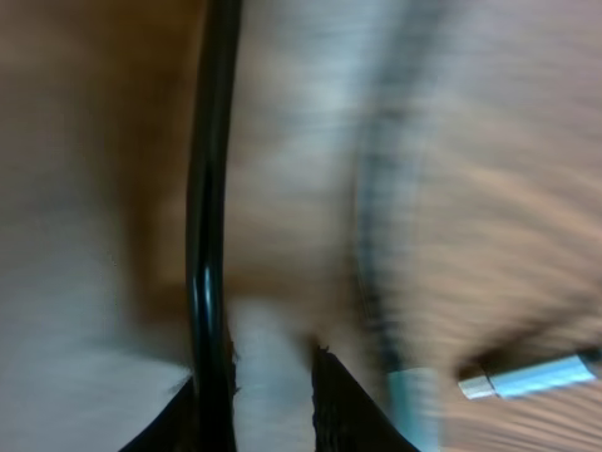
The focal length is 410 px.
lens-to-spot at (577, 271) distance:
10.8 centimetres
depth at the spot at (85, 348):
8.8 centimetres
range to the spot at (434, 156):
8.9 centimetres
camera-to-spot at (339, 109) distance:
8.1 centimetres
